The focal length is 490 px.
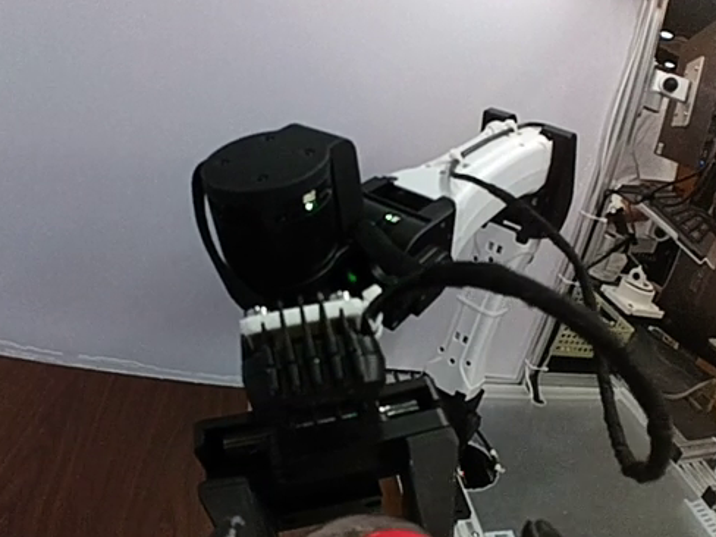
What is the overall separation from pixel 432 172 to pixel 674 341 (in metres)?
2.08

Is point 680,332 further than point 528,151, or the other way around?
point 680,332

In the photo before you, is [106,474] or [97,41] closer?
[106,474]

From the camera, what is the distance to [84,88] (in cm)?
56.8

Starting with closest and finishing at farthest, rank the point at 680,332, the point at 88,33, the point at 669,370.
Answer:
the point at 88,33, the point at 669,370, the point at 680,332

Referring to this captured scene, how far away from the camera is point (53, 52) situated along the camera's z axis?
1.773 ft

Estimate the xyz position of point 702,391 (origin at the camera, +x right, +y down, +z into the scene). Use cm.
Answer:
(136.4, 47.5, 159.0)

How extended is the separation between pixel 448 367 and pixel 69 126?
0.58 meters

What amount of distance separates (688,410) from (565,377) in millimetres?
1152

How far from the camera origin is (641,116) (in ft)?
2.14

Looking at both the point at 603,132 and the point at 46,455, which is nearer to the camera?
the point at 46,455

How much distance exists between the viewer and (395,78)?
619 millimetres

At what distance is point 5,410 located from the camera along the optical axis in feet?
1.76

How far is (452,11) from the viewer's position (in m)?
0.59

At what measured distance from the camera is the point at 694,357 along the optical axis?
1752 mm

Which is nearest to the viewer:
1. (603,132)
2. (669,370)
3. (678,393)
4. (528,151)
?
(528,151)

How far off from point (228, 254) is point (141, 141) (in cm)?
48.7

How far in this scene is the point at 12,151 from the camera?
582mm

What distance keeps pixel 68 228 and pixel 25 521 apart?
40.9cm

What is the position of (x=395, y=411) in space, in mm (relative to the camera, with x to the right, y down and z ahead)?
(14, 55, 186)

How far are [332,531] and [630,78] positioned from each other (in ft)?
2.48

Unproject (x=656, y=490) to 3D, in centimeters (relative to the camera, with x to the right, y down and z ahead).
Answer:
(46.1, 34.2, 61.4)

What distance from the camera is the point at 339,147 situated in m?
0.22
